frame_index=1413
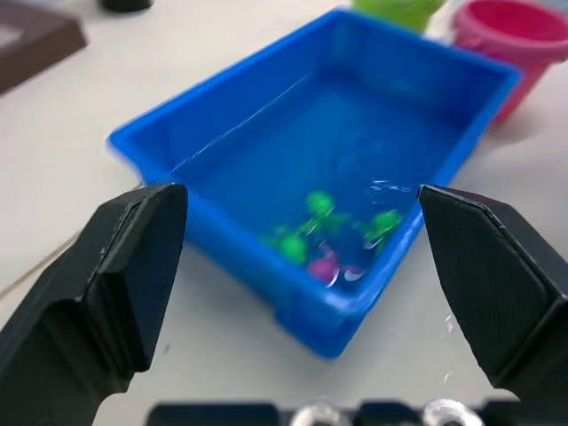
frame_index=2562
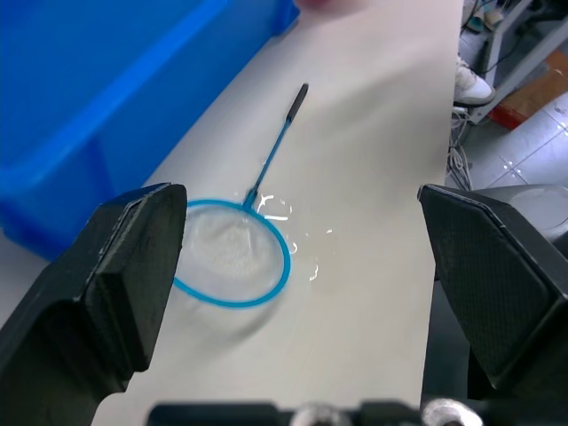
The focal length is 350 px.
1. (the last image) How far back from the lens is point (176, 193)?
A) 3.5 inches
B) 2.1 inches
A
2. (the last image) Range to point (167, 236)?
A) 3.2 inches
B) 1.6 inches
A
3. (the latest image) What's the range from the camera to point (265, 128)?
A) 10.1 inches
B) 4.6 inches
A
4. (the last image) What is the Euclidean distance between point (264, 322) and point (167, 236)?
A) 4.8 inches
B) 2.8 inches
A
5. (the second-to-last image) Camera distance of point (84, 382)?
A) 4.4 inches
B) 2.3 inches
B
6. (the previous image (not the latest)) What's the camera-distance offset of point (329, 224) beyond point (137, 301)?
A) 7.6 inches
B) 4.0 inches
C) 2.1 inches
A
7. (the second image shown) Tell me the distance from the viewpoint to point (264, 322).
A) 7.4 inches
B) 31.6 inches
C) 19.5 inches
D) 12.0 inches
A
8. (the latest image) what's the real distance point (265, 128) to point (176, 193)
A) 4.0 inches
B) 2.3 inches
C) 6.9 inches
C
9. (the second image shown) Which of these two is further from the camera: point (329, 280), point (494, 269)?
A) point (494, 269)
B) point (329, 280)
B
